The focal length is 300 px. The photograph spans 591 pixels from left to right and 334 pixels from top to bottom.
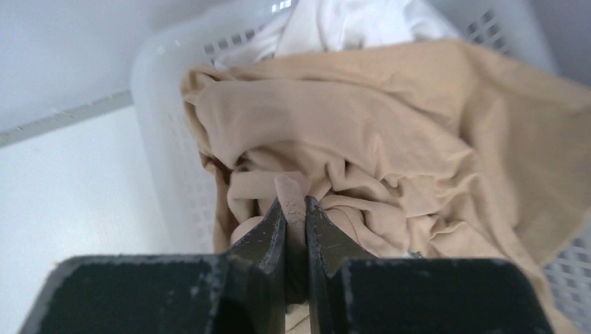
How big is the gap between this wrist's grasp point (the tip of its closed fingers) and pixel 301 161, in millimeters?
38

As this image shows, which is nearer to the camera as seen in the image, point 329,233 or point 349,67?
point 329,233

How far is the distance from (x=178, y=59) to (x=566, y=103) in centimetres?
25.9

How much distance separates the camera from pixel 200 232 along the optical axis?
0.700 feet

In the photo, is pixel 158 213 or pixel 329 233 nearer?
pixel 329 233

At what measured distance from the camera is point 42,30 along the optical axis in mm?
196

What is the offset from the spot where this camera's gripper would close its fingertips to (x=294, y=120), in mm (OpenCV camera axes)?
(-2, -46, 31)

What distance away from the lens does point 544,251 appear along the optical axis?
201mm

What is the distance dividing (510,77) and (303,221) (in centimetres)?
18.1

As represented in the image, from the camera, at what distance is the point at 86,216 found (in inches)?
11.82

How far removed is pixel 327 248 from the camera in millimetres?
82

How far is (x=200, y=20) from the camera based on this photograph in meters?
0.212

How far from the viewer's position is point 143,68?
207 millimetres

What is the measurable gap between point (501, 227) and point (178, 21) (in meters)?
0.279

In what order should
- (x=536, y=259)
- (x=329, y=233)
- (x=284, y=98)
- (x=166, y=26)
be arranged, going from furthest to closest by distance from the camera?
(x=166, y=26)
(x=536, y=259)
(x=284, y=98)
(x=329, y=233)

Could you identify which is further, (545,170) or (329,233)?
(545,170)

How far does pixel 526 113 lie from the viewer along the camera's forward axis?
0.646ft

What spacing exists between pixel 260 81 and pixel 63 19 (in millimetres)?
137

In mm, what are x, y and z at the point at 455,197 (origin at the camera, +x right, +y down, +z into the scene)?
(110, 20, 207)

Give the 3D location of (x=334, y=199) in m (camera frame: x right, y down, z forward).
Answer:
(0.023, 0.019, 0.183)

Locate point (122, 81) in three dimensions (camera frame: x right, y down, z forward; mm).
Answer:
(-167, -83, 283)

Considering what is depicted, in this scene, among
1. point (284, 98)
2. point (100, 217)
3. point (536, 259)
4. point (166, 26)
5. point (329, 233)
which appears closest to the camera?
point (329, 233)

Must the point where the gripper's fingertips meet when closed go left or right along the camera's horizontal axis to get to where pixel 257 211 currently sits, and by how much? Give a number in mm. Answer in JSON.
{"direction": "left", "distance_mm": 24}

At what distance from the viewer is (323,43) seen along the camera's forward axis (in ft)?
0.650

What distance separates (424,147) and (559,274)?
5.42 inches

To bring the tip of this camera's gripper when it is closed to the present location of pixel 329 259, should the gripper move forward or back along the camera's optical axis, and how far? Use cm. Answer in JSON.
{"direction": "back", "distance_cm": 7.6}

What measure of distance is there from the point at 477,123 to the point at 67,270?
0.229m
